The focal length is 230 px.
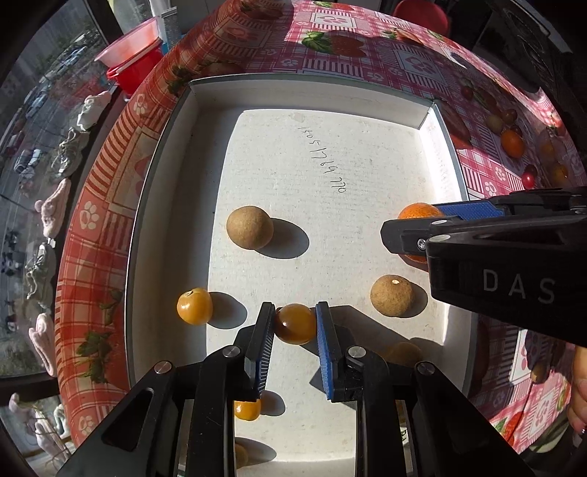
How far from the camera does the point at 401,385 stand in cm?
6.3

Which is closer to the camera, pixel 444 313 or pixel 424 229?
pixel 424 229

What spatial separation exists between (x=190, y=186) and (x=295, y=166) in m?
0.077

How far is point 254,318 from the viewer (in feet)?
0.434

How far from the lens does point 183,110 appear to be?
0.435ft

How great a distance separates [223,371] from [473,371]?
0.482 ft

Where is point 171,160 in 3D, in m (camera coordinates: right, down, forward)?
(-0.087, -0.063, 0.133)

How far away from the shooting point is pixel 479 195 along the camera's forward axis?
16.1cm

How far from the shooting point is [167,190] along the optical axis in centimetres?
13.6

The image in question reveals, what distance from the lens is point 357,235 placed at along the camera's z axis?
14.4 cm

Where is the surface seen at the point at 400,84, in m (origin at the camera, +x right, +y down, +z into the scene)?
(0.121, -0.191, 0.189)

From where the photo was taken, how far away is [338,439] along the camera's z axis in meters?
0.116

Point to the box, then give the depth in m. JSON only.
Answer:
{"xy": [330, 95], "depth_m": 0.151}

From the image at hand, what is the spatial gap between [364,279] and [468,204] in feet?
0.266

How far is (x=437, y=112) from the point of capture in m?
0.138

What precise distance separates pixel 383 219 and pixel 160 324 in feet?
0.551

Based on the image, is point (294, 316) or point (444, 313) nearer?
point (294, 316)

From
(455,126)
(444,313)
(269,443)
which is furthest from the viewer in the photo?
(455,126)
